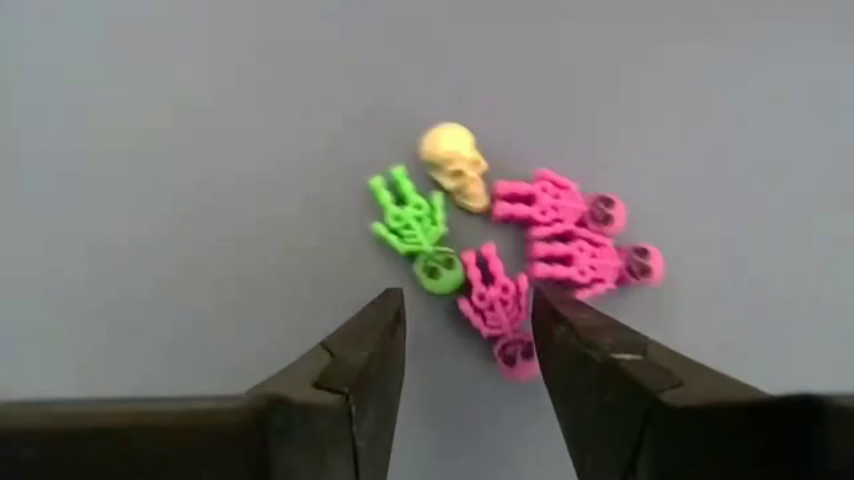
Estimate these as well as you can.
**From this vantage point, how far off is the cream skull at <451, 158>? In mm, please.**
Approximately 112 mm.

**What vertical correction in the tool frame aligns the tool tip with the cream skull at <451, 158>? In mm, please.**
Roughly 36 mm up.

